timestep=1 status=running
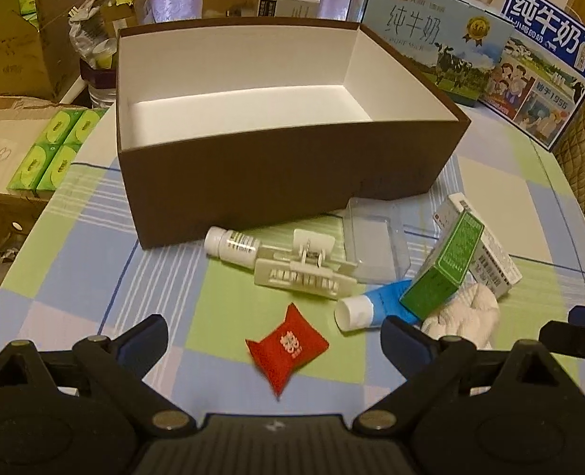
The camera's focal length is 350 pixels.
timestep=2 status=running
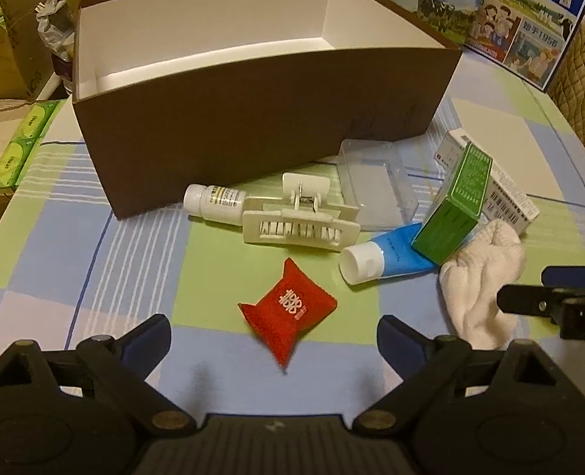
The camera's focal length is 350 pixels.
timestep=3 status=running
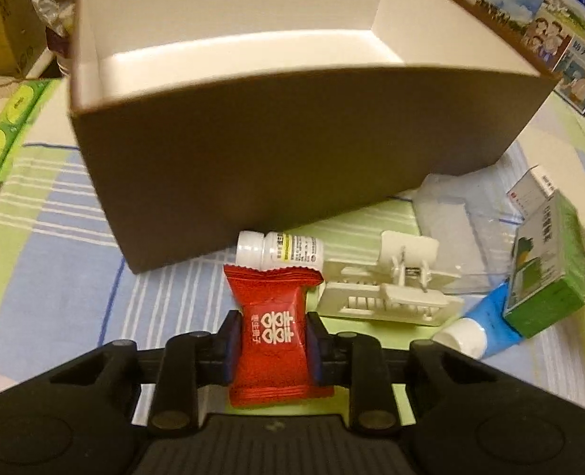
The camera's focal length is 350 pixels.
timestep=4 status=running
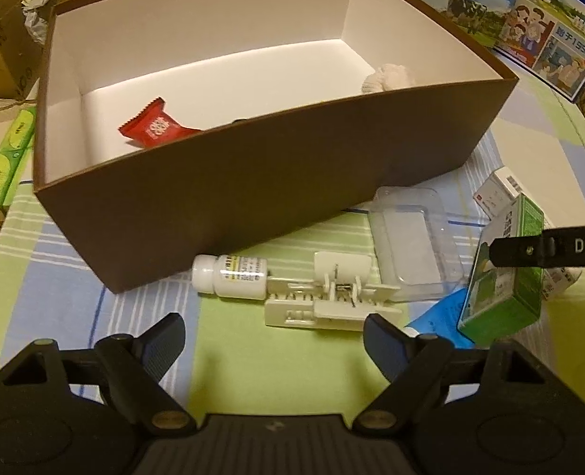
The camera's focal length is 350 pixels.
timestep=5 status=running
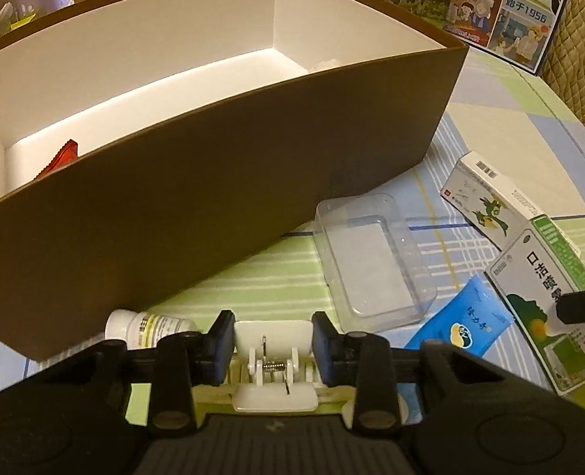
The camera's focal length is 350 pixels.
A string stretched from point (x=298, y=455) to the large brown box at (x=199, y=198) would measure 5.0 inches.
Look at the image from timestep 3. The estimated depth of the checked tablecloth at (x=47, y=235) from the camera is 7.4 inches.
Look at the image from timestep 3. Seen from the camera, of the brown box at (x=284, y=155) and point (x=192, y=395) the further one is the brown box at (x=284, y=155).
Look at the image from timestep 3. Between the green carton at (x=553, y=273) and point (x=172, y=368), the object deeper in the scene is the green carton at (x=553, y=273).
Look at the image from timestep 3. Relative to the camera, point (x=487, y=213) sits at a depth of 10.9 inches.
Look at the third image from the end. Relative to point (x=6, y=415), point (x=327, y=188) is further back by 6.1 inches.
